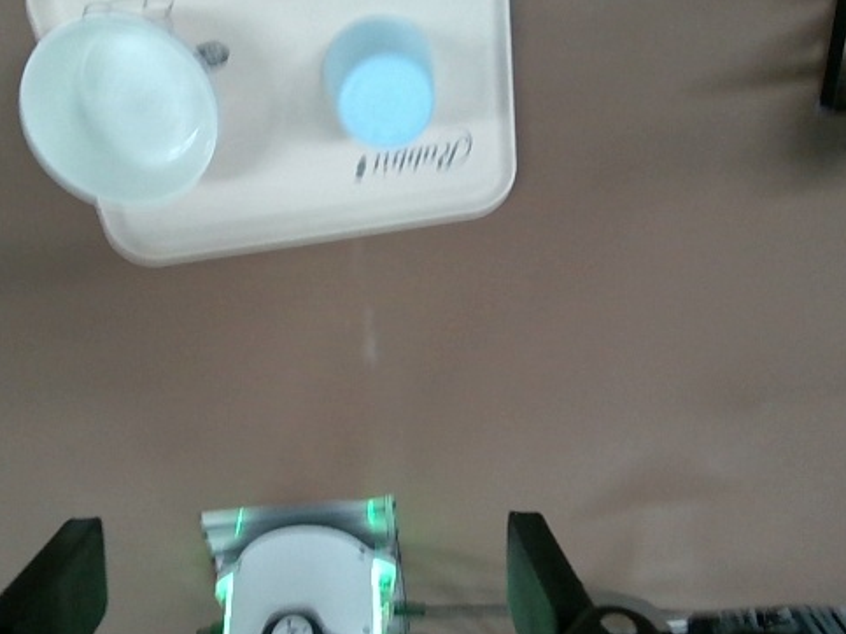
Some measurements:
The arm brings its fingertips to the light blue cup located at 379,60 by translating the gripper 1.0 inches right, 6.3 inches up and 9.2 inches forward.
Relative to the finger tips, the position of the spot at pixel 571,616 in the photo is lower.
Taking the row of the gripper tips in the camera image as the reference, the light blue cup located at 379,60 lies above it.
